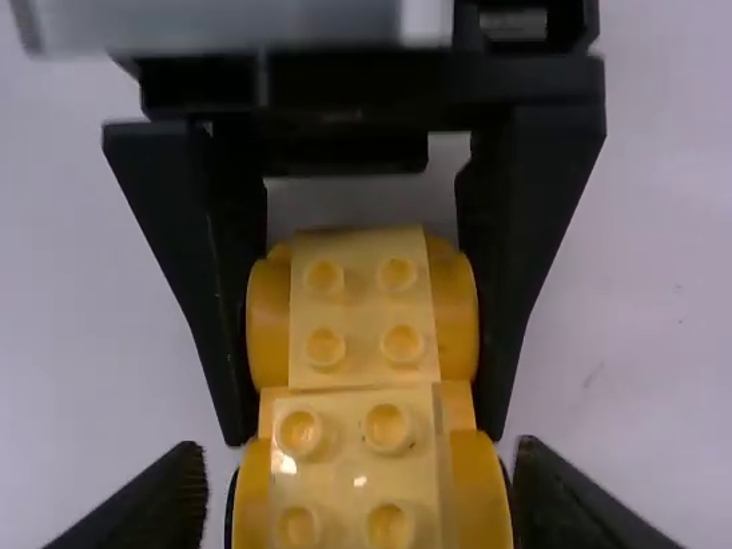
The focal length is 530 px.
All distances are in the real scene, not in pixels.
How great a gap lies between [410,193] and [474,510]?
0.112m

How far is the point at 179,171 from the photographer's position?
0.100 metres

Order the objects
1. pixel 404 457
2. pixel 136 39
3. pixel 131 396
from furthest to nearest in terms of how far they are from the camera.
pixel 131 396 > pixel 404 457 > pixel 136 39

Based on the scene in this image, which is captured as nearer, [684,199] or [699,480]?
[699,480]

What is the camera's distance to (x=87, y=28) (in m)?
0.060

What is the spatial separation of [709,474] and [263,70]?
14.4cm

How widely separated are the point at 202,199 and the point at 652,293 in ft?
0.438

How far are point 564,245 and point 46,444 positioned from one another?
16.4 centimetres

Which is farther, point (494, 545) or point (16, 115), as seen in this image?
point (16, 115)

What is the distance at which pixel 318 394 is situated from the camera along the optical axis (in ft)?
0.329

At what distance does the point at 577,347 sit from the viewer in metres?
0.152

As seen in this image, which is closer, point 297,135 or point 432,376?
point 432,376

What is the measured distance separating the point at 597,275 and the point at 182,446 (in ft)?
0.429

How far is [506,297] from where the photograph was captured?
108 millimetres

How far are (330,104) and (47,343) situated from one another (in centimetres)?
12.2

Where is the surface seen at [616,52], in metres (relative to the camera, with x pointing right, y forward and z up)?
(0.100, 0.210, 0.089)

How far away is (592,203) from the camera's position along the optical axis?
0.176m

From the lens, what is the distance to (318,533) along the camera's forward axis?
0.088 m

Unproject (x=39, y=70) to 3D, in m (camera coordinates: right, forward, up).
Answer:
(-0.138, 0.216, 0.086)

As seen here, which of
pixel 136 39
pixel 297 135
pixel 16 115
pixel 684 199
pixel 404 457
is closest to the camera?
pixel 136 39

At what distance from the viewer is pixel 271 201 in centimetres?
18.0

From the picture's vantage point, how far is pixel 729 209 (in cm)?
17.3

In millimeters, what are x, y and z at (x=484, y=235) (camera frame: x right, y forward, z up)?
(26, 115, 8)
